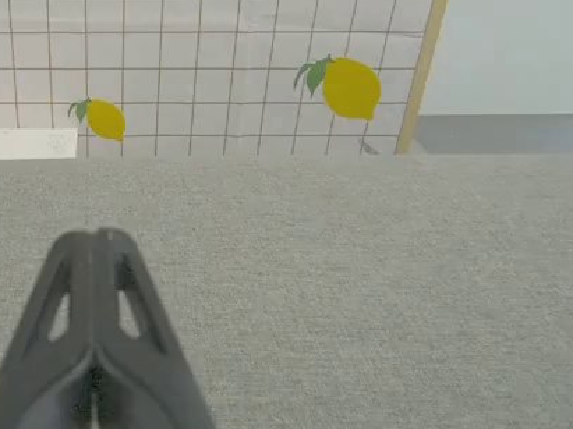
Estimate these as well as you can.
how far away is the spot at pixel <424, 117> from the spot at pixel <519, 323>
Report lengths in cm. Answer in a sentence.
The Euclidean distance from the spot at pixel <519, 323> to the spot at pixel <424, 117> measures 94.4 centimeters.
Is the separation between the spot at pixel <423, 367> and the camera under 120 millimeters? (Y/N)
N
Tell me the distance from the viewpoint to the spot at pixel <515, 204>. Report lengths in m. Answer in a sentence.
The camera is separated from the spot at pixel <515, 204> by 0.439 meters.
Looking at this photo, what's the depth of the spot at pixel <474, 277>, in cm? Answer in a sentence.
Relative to the camera, the spot at pixel <474, 277> sits at a depth of 36.3 centimeters.
